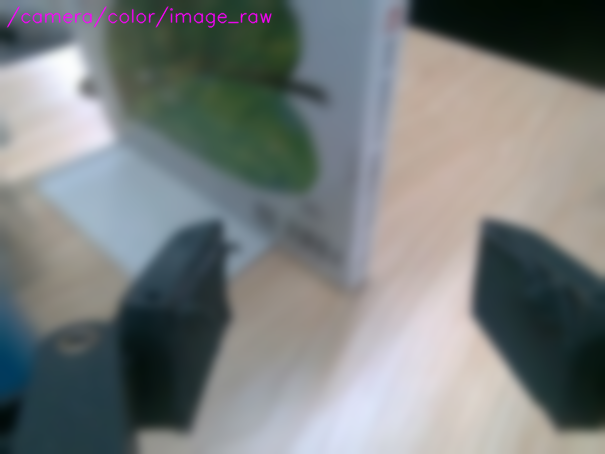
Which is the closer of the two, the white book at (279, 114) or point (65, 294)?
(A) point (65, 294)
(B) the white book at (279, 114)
(B)
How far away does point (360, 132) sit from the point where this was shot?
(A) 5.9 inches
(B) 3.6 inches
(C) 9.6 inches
(A)
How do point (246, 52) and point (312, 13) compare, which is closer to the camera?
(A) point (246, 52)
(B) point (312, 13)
(B)
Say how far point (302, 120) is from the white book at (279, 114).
0.4 inches
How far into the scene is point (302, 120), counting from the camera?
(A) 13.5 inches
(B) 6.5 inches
(B)
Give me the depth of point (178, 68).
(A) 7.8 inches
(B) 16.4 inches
(A)
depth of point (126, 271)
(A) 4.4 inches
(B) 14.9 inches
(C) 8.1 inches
(C)
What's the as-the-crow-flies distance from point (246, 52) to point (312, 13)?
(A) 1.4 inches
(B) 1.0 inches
(A)
